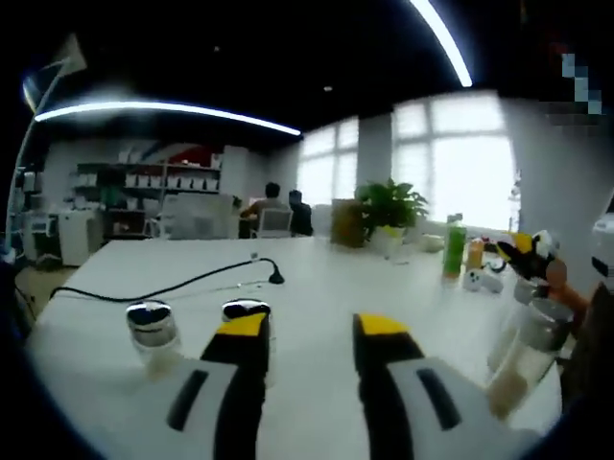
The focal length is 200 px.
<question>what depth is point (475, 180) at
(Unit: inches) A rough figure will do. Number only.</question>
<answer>67</answer>
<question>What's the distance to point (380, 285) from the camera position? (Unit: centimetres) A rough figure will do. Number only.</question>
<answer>50</answer>
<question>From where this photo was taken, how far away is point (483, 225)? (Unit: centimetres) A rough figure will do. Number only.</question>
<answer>166</answer>
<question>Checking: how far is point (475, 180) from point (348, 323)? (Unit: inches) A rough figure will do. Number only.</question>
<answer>96</answer>
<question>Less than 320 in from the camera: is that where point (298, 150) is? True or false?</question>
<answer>true</answer>
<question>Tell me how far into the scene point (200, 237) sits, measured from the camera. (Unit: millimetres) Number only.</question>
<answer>1304</answer>
